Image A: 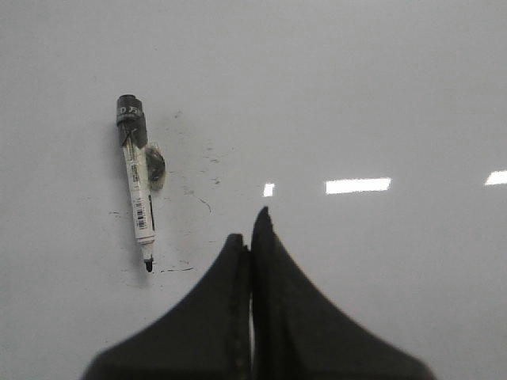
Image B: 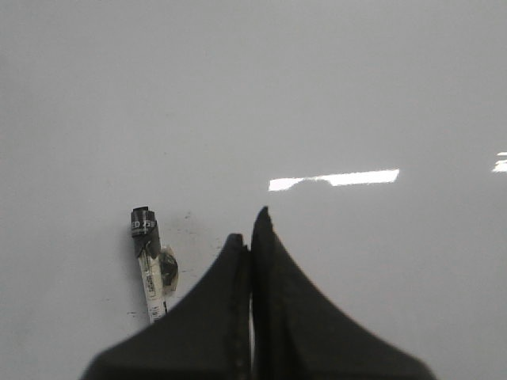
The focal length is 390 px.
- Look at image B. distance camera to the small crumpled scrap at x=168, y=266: 0.334m
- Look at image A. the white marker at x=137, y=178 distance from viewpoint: 0.301m
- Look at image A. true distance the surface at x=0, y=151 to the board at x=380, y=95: 0.325m
